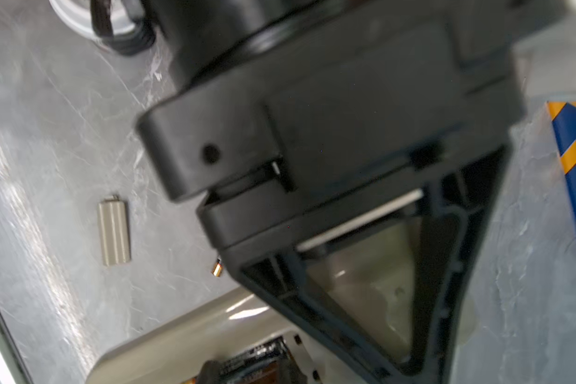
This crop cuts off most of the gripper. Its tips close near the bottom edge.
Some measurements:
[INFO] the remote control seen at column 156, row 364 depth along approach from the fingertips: 7 millimetres.
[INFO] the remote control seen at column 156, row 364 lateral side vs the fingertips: Left.
